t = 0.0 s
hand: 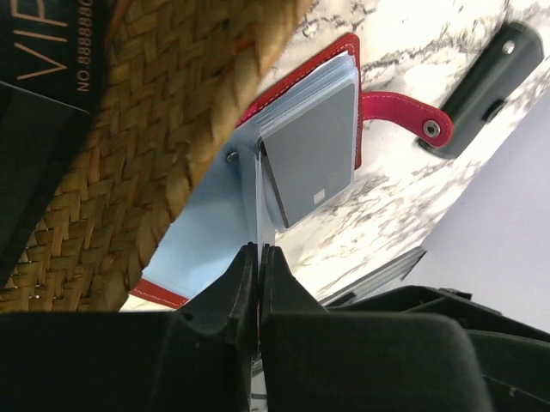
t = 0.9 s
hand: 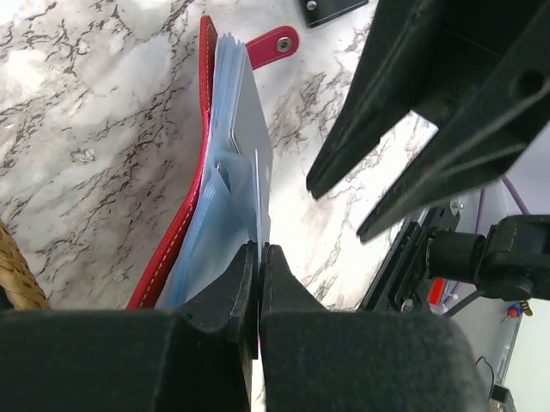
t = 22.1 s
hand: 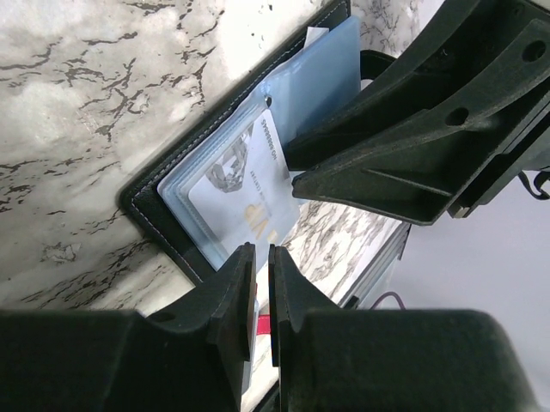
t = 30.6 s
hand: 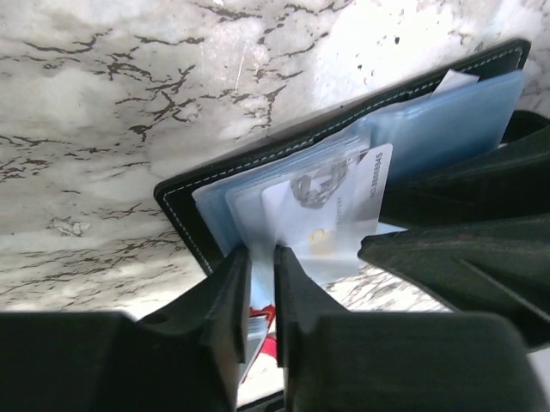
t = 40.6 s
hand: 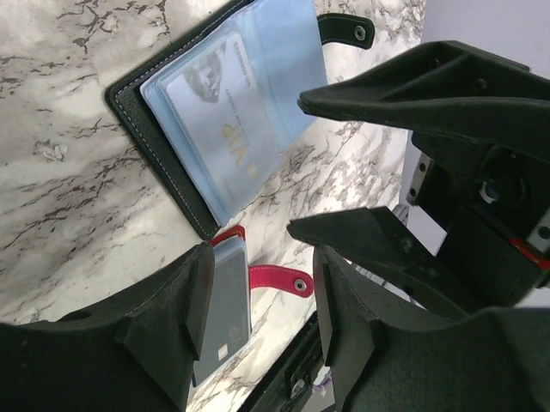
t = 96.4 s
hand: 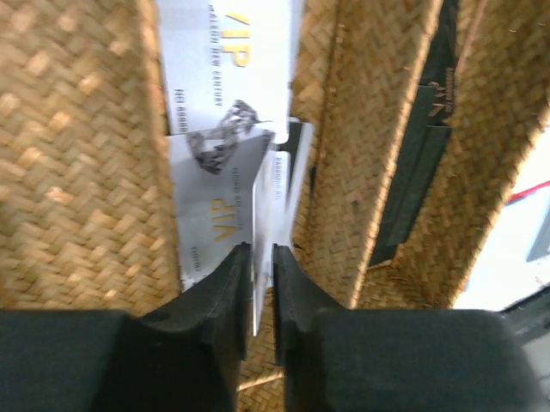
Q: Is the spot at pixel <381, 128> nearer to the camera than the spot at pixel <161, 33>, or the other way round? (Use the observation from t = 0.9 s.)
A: The nearer one is the spot at pixel <381, 128>.
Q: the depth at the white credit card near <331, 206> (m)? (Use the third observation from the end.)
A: Estimated at 0.141 metres.
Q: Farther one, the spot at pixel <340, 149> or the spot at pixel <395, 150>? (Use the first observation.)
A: The spot at pixel <395, 150>, by depth.
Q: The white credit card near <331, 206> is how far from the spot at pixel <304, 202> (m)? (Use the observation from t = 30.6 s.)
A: Roughly 0.014 metres.
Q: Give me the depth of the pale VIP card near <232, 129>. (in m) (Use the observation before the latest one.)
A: Estimated at 0.191 metres.
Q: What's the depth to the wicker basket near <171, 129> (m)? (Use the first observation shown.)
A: It's about 0.071 metres away.
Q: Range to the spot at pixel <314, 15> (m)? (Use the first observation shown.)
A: About 0.134 metres from the camera.
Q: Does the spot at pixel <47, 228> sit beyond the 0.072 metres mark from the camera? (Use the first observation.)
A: yes
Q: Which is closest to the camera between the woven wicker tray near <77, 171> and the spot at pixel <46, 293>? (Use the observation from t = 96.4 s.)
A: Going with the woven wicker tray near <77, 171>.
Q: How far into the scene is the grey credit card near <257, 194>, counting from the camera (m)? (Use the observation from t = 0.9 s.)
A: The grey credit card near <257, 194> sits about 0.135 metres away.
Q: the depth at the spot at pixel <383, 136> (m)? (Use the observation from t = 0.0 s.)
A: Around 0.241 metres.
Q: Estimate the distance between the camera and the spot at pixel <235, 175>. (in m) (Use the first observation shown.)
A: Somewhere near 0.163 metres.
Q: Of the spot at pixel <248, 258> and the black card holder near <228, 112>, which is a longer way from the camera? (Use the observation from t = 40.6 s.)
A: I'd go with the spot at pixel <248, 258>.
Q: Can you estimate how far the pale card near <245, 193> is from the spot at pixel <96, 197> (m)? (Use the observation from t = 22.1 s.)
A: Just about 0.066 metres.
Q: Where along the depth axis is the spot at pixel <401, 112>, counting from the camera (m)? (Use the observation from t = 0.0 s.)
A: It's 0.201 metres away.
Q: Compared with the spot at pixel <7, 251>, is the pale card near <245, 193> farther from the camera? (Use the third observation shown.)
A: yes
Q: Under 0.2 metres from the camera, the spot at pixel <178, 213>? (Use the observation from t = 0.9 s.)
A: yes
